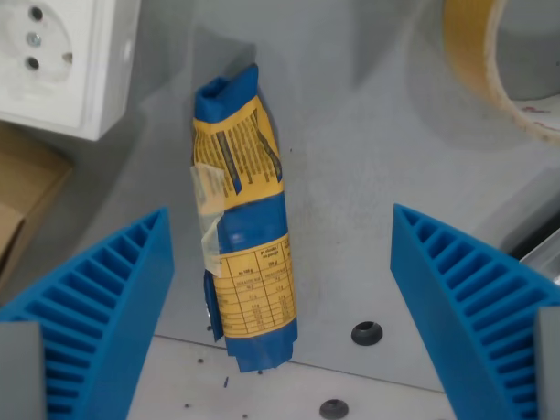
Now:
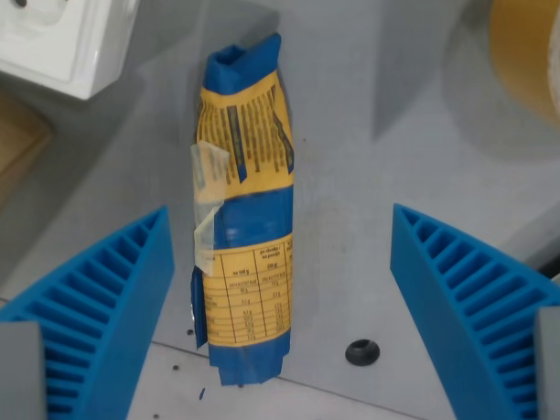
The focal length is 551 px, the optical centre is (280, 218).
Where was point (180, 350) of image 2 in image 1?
[203, 345]
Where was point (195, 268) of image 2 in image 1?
[206, 272]
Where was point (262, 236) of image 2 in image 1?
[260, 239]
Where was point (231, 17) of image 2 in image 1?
[213, 53]
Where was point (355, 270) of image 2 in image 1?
[350, 260]
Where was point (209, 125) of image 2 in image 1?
[203, 149]
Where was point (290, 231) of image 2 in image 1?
[286, 232]
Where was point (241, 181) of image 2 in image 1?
[237, 193]
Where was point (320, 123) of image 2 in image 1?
[303, 135]
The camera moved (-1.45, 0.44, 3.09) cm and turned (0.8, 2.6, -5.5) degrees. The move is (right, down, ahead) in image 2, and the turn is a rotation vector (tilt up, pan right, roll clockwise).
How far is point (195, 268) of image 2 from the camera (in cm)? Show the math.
Match in image 1: (206, 272)
Lens distortion: small
Without the rotation = (206, 272) rotated by (-0.8, -2.6, 5.5) degrees = (175, 272)
Shift in x = 175 − 195 = -20 px
Pixels from centre = 175 − 280 = -105 px
Depth = (focal length × move right − pixels from centre × move ahead) / shift = (551 × (-1.45) − (-105) × 3.09) / (-20) = (-798.95 − (-324.45)) / (-20) = -474.5 / (-20) = 23.7 cm
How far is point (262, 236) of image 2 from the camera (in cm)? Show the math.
Match in image 1: (260, 239)
Lens distortion: small
Without the rotation = (260, 239) rotated by (-0.8, -2.6, 5.5) degrees = (233, 244)
Shift in x = 233 − 262 = -29 px
Pixels from centre = 233 − 280 = -47 px
Depth = (focal length × move right − pixels from centre × move ahead) / shift = (551 × (-1.45) − (-47) × 3.09) / (-29) = (-798.95 − (-145.23)) / (-29) = -653.72 / (-29) = 22.5 cm
